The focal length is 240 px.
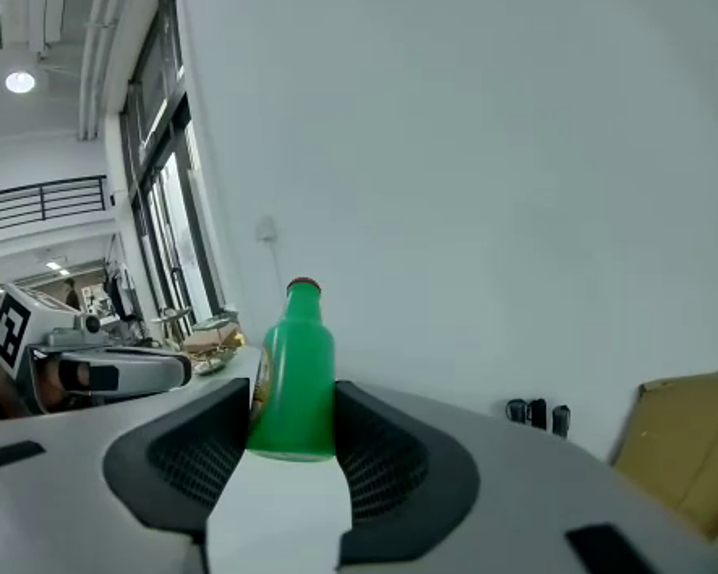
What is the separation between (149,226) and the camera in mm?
2528

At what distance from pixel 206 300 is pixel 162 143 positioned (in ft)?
5.708

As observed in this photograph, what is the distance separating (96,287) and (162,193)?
3.310 m

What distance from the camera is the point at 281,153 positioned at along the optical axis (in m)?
0.715

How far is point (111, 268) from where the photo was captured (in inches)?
113.58

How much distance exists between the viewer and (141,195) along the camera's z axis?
242.3 cm

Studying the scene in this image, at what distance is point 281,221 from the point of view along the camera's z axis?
2.658 ft

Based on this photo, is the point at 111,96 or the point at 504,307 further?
the point at 111,96

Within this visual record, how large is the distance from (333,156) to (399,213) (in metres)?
0.250

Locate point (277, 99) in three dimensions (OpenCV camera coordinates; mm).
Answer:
(-238, -626, 649)

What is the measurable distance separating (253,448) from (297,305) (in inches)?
2.65

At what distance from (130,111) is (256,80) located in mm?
4341

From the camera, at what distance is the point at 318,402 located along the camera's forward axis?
0.094 meters

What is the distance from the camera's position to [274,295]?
37.45 inches

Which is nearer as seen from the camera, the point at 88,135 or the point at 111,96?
the point at 111,96

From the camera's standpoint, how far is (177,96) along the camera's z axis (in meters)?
1.295

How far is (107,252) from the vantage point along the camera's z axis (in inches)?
132.35

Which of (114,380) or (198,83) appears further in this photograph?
(198,83)

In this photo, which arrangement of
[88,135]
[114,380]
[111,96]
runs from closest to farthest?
[114,380] < [111,96] < [88,135]

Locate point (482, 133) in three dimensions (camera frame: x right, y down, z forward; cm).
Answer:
(27.0, -30.4, 45.0)

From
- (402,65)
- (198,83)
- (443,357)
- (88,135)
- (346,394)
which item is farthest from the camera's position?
(88,135)

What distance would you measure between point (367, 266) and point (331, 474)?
500 millimetres

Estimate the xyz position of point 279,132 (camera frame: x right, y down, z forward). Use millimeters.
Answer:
(-242, -518, 689)
